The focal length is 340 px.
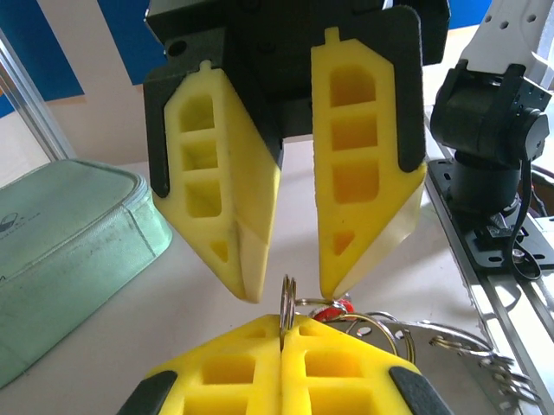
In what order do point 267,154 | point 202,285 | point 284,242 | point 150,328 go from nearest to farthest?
1. point 267,154
2. point 150,328
3. point 202,285
4. point 284,242

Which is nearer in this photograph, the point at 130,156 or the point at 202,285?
the point at 202,285

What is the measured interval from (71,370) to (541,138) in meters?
0.462

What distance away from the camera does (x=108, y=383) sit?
0.291m

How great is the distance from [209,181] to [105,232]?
0.309 metres

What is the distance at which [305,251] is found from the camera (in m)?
0.377

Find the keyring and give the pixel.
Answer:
[286, 298]

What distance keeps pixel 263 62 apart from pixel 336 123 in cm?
4.7

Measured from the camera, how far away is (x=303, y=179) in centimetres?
49.8

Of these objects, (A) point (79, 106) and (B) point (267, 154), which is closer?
(B) point (267, 154)

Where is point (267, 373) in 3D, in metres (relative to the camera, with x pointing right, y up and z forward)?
(-0.002, -0.032, 0.064)

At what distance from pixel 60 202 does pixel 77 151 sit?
1.495 feet

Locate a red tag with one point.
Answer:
[325, 315]

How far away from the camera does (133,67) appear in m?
0.649

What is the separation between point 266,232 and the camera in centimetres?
11.2

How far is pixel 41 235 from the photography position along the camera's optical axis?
0.342 metres

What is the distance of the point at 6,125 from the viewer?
66.9 cm

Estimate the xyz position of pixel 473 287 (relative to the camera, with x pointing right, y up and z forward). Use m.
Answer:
(0.174, -0.071, 0.299)

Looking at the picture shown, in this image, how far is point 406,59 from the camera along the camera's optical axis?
0.078 metres
